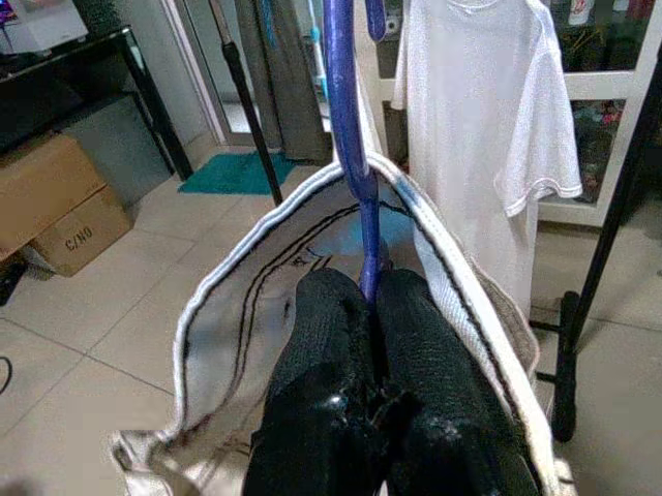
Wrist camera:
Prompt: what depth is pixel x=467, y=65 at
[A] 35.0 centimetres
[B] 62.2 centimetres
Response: B

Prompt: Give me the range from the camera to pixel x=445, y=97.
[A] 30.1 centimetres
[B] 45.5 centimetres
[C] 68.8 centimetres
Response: C

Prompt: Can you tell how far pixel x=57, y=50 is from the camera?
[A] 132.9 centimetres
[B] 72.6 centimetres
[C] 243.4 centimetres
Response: A

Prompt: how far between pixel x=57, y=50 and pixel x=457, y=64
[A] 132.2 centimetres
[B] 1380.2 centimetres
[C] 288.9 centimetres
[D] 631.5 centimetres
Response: A

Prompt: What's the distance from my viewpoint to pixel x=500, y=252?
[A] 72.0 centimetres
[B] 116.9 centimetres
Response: A

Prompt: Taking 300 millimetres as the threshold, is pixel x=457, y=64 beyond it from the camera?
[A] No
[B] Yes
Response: B

